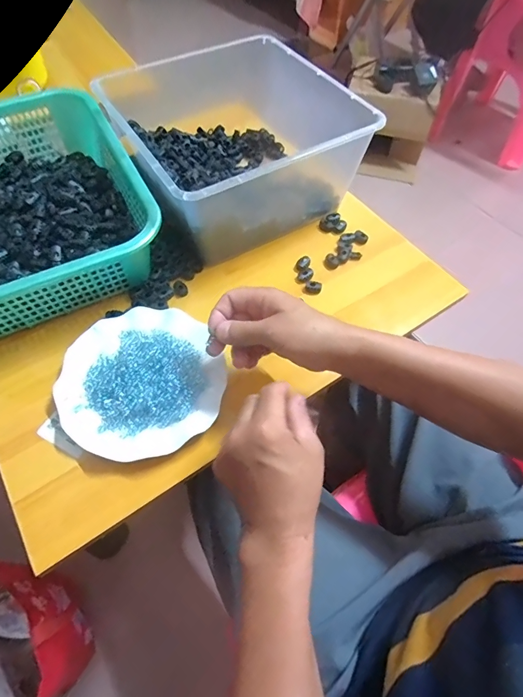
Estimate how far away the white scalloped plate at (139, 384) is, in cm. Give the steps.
Endpoints: (53, 386), (226, 386)
True span ≈ 19.9 cm
Span in the image = 226 - 53 = 173 px
Focal length ≈ 390 px
Distance = focal length · true span / span in the image = 390 · 19.9 / 173 = 44.9 cm
